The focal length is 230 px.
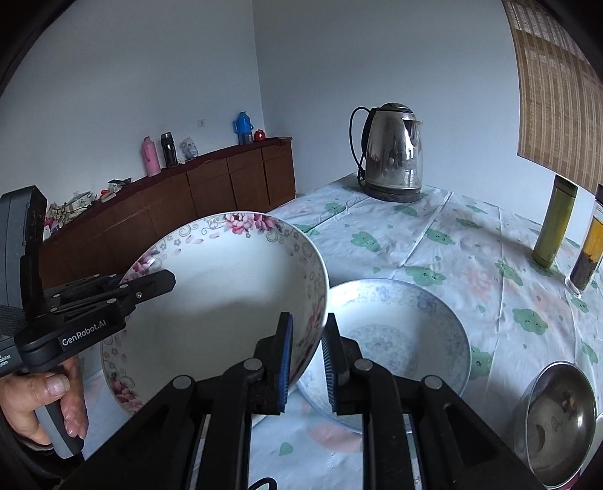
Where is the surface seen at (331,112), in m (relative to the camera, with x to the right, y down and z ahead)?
(0.251, -1.315, 1.763)

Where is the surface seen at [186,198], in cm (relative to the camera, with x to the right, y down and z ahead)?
(-94.3, -49.4, 165.0)

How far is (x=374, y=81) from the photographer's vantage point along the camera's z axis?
4.417 ft

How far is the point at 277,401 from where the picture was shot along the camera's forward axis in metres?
0.062

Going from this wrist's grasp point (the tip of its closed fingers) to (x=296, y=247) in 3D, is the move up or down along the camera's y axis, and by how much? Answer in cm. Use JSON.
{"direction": "up", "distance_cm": 4.4}

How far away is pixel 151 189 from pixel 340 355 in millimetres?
1832

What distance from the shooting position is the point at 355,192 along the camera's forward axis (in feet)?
1.927

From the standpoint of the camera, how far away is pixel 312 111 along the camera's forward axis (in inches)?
73.98

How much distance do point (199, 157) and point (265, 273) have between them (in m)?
2.178

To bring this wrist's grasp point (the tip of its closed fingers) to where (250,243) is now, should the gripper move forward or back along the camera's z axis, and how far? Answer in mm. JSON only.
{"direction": "forward", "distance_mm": 53}

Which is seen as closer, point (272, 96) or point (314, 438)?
point (314, 438)

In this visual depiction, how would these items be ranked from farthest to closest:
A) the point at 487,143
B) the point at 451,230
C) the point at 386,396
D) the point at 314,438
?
1. the point at 487,143
2. the point at 451,230
3. the point at 314,438
4. the point at 386,396

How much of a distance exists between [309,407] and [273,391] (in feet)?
0.460

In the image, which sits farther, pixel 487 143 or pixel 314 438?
pixel 487 143

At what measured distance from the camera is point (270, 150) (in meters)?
2.102

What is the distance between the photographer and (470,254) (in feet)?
1.076

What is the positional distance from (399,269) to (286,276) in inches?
8.36

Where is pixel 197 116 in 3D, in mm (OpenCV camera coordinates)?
(-1038, -1391, 1767)

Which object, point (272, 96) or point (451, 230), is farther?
point (272, 96)

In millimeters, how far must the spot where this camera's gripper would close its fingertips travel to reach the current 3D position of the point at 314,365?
93

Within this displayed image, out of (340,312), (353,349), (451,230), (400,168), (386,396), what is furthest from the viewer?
(400,168)

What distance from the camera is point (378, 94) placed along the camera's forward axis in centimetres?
139.7

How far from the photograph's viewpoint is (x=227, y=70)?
1734mm

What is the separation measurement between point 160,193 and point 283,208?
1454mm

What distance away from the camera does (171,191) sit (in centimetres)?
153.0

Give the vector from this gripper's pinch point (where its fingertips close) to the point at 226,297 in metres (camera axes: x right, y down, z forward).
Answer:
(-0.058, -0.008, 0.033)

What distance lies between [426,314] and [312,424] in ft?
0.536
